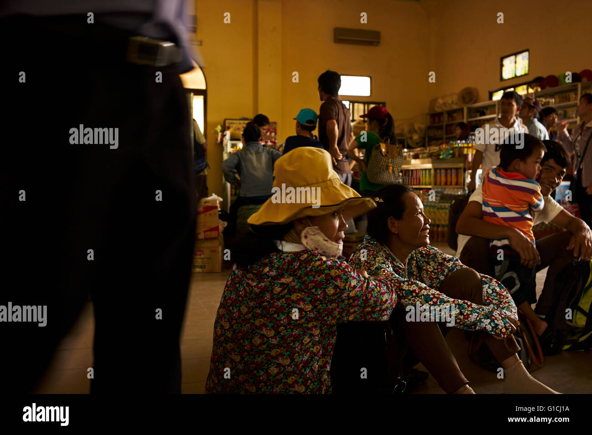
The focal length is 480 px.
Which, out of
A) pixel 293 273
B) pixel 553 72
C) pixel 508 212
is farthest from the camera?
pixel 553 72

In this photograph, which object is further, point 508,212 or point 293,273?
point 508,212

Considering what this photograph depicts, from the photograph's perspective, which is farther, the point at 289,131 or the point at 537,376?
the point at 289,131

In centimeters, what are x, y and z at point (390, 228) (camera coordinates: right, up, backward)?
(38, -5, -190)

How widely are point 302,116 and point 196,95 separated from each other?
619 centimetres

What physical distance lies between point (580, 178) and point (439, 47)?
7.74 m

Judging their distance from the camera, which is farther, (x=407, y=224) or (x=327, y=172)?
(x=407, y=224)

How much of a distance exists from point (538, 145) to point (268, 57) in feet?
26.3

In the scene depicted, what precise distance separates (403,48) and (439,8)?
128cm

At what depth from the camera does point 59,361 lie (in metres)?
2.14

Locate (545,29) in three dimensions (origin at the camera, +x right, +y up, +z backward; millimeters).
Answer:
(4356, 3286, -8320)

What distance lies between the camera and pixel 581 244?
241 centimetres

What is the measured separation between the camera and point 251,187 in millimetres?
4707

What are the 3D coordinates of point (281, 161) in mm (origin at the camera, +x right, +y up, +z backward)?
(-50, 192, -1615)

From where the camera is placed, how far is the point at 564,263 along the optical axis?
2.48 metres

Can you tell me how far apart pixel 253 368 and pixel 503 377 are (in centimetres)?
115

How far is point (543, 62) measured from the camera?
835 centimetres

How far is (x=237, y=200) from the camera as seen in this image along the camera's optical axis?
4.75 m

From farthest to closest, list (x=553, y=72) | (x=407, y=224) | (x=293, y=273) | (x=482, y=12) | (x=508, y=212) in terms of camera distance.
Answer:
1. (x=482, y=12)
2. (x=553, y=72)
3. (x=508, y=212)
4. (x=407, y=224)
5. (x=293, y=273)

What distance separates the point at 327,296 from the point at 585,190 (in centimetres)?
395

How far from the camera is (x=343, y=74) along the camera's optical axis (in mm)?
10609

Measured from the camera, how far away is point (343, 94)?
1072 cm

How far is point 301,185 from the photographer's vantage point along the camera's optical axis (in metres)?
1.54
